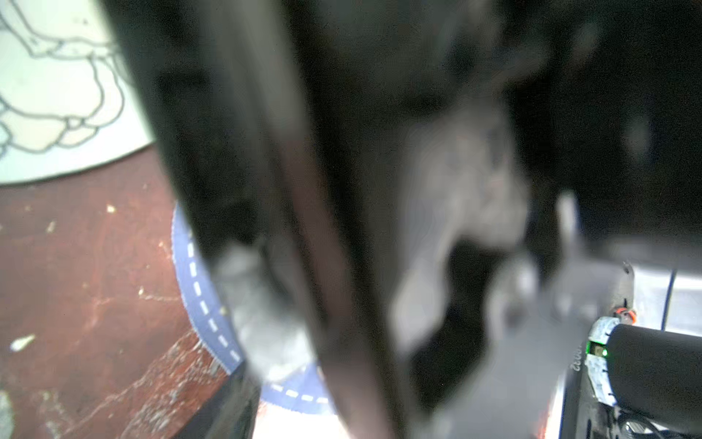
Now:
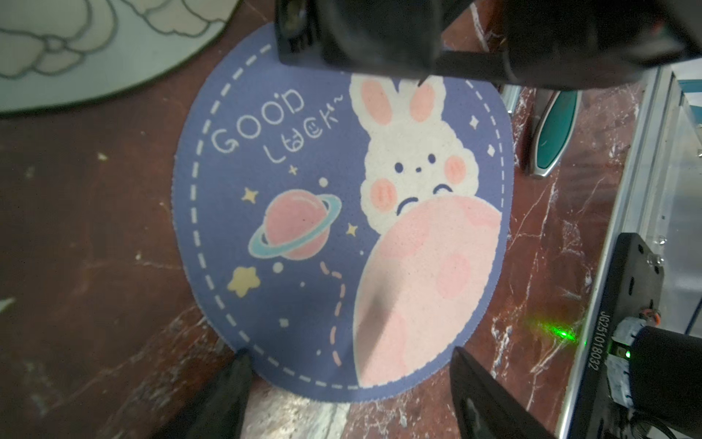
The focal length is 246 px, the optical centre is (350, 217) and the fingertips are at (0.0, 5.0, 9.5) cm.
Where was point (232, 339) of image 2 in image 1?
[225, 359]
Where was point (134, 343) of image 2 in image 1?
[136, 370]
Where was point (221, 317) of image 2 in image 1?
[215, 339]
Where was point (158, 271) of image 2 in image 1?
[158, 303]
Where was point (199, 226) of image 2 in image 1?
[195, 259]
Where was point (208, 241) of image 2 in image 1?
[203, 271]
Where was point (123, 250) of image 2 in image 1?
[128, 287]
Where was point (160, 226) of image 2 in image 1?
[160, 263]
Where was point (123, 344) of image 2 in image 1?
[126, 372]
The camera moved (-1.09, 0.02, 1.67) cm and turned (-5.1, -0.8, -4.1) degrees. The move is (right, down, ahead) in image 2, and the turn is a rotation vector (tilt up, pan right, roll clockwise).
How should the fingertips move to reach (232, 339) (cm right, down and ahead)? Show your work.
In image 1: (225, 359)
Lens distortion: small, but non-square pixels can throw off triangulation
Estimated depth: about 9.5 cm
Right of the camera: about -4.5 cm
Down from the camera: about 4.4 cm
From the fingertips = (right, down, depth) - fingertips = (-4.5, 4.4, 9.5) - (0.0, 5.0, 9.5) = (-4.5, -0.6, 0.0) cm
Between the fingers? maybe
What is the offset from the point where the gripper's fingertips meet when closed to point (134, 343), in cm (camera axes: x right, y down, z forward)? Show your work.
In image 1: (136, 370)
Lens distortion: small, but non-square pixels can throw off triangulation
Estimated depth: about 8.4 cm
Right of the camera: about -7.4 cm
Down from the camera: about 4.0 cm
From the fingertips = (right, down, depth) - fingertips = (-7.4, 4.0, 8.4) - (0.0, 5.0, 9.5) = (-7.4, -1.0, -1.1) cm
Between the fingers? no
